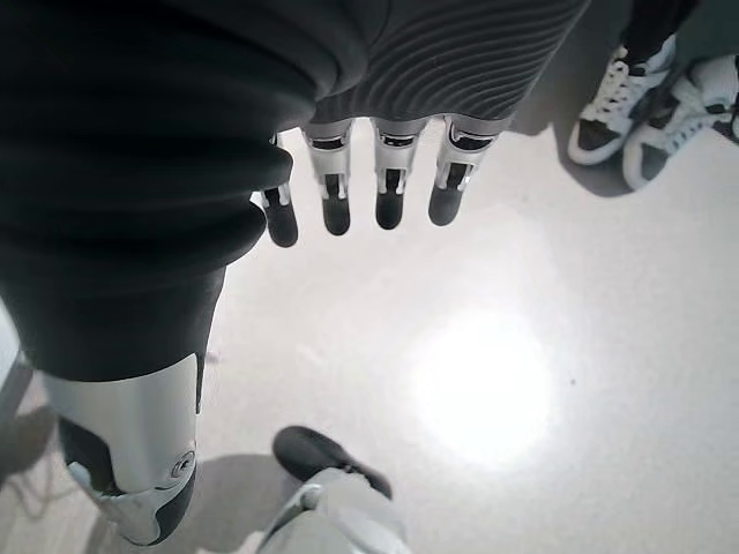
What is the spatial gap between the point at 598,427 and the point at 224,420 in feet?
2.10

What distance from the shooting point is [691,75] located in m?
0.67

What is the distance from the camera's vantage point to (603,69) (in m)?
0.86

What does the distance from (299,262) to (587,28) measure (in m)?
0.94

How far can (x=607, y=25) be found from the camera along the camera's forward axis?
2.973 feet

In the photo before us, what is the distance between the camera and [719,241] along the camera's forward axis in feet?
2.43

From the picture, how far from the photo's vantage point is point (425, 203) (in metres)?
0.73

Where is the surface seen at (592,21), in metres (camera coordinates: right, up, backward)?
(0.587, 0.659, -0.907)

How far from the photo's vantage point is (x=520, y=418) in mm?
616

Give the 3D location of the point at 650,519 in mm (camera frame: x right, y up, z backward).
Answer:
(471, -395, -579)

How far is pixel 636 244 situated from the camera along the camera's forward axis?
72.9cm

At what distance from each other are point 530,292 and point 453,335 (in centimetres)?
17.7

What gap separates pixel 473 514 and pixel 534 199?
59.9 centimetres

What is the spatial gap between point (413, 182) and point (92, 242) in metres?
0.74

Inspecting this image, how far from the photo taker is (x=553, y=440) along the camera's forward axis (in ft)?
2.00

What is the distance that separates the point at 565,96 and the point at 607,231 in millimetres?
343

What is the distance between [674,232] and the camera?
74.2 centimetres

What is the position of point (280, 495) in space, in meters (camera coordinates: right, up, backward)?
(-0.133, -0.346, -0.572)
